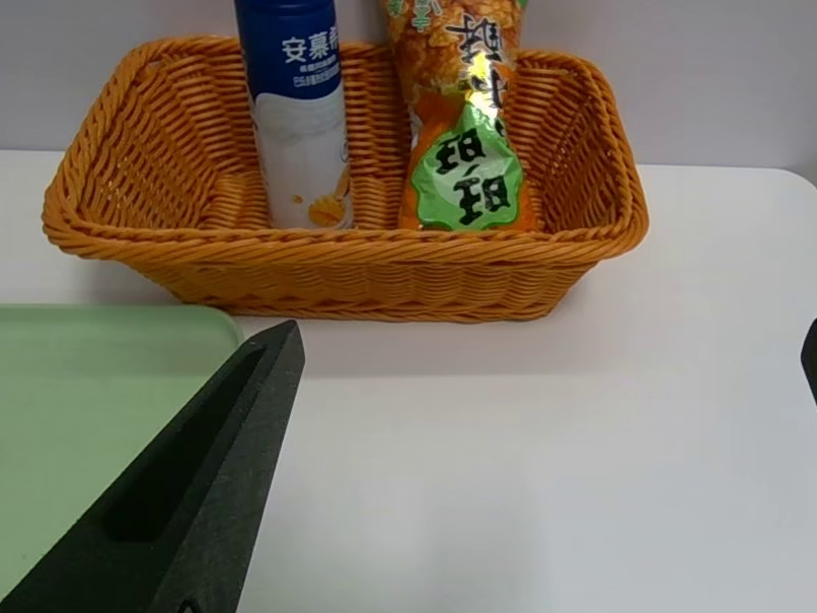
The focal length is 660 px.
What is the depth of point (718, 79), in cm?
45.9
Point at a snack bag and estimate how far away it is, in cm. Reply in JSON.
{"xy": [454, 37], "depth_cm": 35.2}
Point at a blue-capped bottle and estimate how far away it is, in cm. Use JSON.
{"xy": [288, 54], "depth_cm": 30.8}
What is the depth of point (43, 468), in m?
0.316
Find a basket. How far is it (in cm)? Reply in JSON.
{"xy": [152, 204], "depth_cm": 38.1}
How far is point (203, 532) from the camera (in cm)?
8.0
